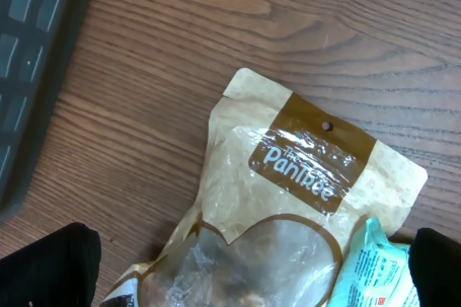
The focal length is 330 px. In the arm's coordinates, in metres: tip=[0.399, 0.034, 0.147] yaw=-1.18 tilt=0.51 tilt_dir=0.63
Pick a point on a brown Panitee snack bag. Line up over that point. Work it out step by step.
Brown Panitee snack bag: at (303, 176)
Where the gripper would land: (274, 184)
Error right in the picture ≈ 0.019 m
Error up in the picture ≈ 0.005 m
Picture right, in the arm's axes = (cos(yaw), sin(yaw)) = (cos(-1.18), sin(-1.18)) = (0.381, -0.925)
Picture up, in the arm's axes = (-sin(yaw), cos(yaw)) = (0.925, 0.381)
Move = error right × picture right + error up × picture up = 0.019 × (0.381, -0.925) + 0.005 × (0.925, 0.381) = (0.012, -0.016) m
Target = tip + move = (0.399, 0.034) + (0.012, -0.016) = (0.411, 0.018) m
Distance to move = √(0.012² + (-0.016)²) = 0.02000 m
Already lined up (within 0.02 m)? 0.02000 ≥ 0.02, so no
